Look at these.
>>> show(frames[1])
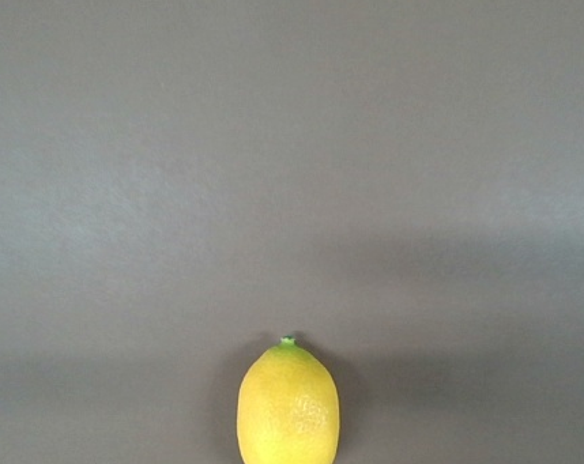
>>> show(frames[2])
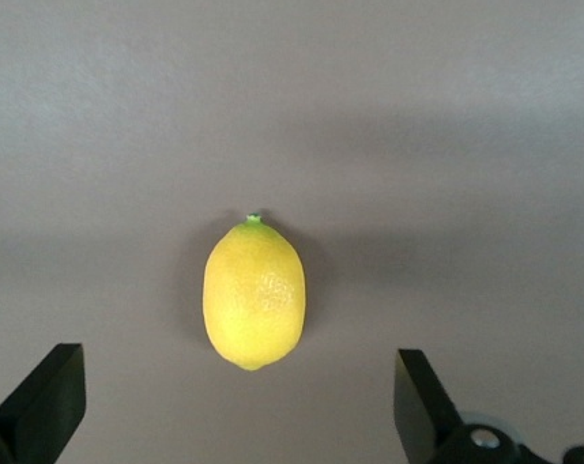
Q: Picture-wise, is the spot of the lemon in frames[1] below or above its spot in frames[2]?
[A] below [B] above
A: A
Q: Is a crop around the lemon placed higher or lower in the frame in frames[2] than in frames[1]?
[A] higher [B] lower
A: A
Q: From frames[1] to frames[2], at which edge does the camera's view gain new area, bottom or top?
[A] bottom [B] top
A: A
